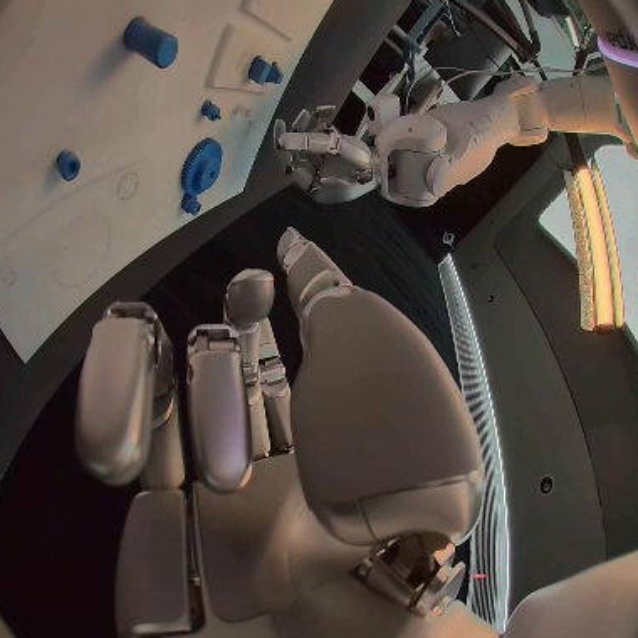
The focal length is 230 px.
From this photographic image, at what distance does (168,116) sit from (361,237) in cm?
180.2

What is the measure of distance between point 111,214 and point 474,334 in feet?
7.829

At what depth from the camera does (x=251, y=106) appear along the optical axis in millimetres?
236

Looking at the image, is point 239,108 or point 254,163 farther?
point 254,163

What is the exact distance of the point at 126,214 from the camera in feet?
0.523

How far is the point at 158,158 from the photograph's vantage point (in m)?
0.160

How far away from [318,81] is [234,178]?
23.1 centimetres

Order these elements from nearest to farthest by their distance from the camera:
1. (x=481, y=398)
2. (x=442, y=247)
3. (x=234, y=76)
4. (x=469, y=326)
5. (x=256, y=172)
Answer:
(x=234, y=76)
(x=256, y=172)
(x=481, y=398)
(x=469, y=326)
(x=442, y=247)

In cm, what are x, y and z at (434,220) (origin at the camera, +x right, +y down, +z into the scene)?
(161.9, -109.8, 286.0)

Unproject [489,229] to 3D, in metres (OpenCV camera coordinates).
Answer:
(2.176, -0.910, 2.356)

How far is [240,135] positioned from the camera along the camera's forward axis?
26.3 centimetres

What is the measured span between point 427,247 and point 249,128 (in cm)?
328.0

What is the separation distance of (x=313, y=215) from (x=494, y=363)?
171.3 cm

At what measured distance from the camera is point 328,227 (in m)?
1.595

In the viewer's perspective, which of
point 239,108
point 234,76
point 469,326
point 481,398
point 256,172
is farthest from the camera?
point 469,326

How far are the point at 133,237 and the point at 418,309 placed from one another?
2056mm

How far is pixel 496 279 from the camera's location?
1.928 metres

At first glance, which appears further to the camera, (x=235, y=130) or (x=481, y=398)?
(x=481, y=398)

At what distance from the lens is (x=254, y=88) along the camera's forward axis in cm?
20.7

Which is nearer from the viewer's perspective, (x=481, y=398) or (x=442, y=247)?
(x=481, y=398)

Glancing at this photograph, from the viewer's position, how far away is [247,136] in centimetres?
28.1

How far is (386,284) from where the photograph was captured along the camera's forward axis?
175.9 cm

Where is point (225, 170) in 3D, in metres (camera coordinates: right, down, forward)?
(-0.134, -0.175, 0.288)
